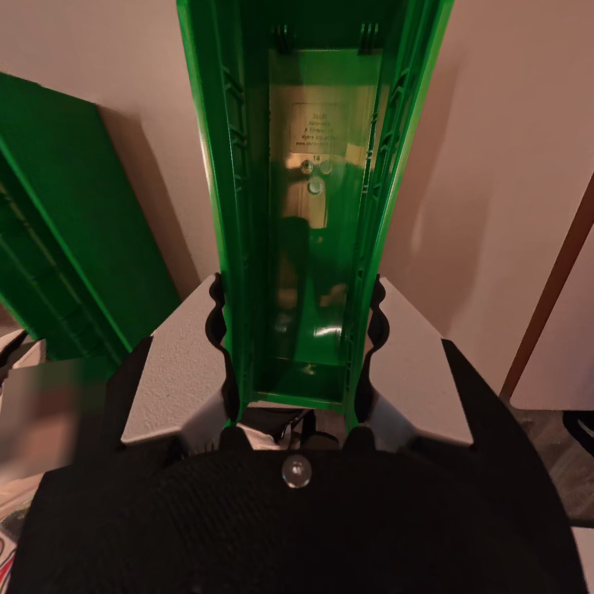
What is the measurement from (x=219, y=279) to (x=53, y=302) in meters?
0.252

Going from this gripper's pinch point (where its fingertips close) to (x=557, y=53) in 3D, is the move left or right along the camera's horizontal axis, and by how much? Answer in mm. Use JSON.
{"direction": "right", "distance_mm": 183}

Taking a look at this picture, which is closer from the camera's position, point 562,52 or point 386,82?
point 386,82

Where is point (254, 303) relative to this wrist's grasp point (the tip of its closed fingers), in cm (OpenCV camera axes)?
(-3.1, 1.9, 2.7)

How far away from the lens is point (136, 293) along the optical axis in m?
0.247

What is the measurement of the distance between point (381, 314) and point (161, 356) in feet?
0.264

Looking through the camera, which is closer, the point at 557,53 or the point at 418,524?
the point at 418,524

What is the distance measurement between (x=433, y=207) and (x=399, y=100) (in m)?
0.144

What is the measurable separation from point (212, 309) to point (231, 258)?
4.5cm

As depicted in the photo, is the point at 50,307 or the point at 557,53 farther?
the point at 50,307

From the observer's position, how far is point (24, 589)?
3.9 centimetres

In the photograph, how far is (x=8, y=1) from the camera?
0.635ft

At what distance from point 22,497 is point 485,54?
0.723 metres

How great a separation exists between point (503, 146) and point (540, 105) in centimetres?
3.1

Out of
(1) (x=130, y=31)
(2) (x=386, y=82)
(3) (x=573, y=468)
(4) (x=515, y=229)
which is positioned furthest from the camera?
(3) (x=573, y=468)

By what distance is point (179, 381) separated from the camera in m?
0.072

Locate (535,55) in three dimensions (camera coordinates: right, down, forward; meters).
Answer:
(0.169, -0.171, 0.177)

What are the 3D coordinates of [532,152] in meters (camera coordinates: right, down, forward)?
(0.194, -0.119, 0.205)

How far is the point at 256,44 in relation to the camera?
14.2 cm

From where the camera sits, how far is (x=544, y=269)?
25.3cm

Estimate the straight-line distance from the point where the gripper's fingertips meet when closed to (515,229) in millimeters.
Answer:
228

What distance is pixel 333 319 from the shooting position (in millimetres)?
216

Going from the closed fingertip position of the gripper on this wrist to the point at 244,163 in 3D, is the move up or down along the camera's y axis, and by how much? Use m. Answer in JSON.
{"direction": "up", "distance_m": 0.062}

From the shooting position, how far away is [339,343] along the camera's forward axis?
22.2 cm

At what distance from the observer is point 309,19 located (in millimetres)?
139

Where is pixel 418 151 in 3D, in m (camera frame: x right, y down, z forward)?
(0.104, -0.125, 0.214)

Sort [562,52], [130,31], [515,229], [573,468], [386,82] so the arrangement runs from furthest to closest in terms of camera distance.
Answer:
[573,468] > [515,229] > [130,31] > [562,52] > [386,82]
